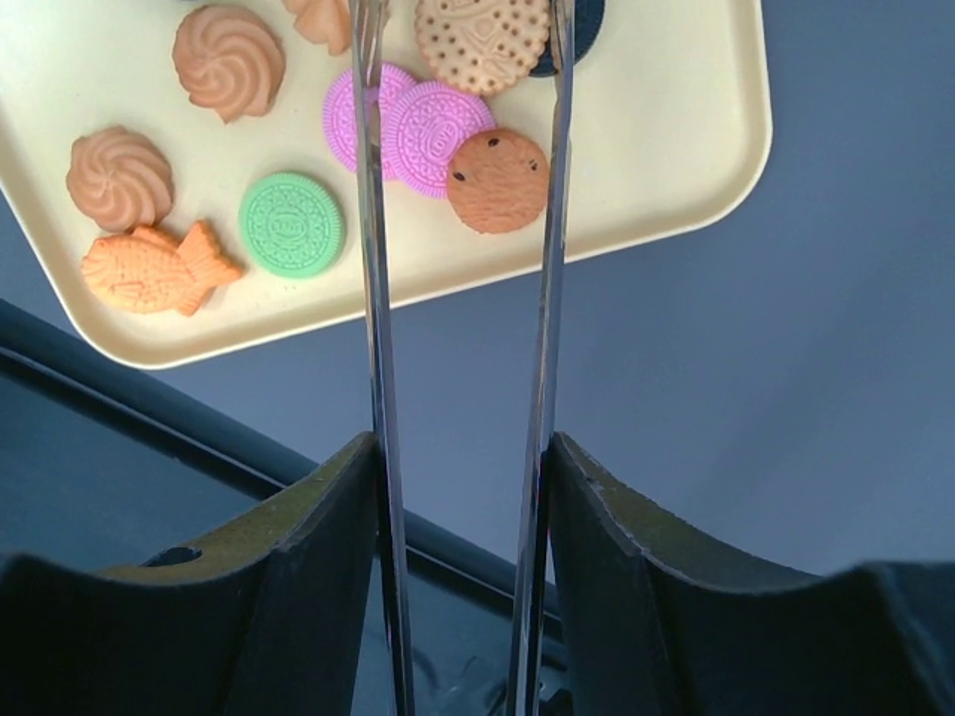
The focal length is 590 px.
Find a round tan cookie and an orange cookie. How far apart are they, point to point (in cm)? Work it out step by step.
Round tan cookie: pixel (499, 172), depth ≈ 22.9 cm
Orange cookie: pixel (141, 272), depth ≈ 24.2 cm
Difference across the image ≈ 15.3 cm
Depth difference = 24.2 - 22.9 = 1.3 cm
Distance = sqrt(difference across the image^2 + depth difference^2) = sqrt(15.3^2 + 1.3^2) = 15.4 cm
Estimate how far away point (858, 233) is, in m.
0.251
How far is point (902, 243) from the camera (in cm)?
25.2
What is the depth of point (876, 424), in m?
0.283
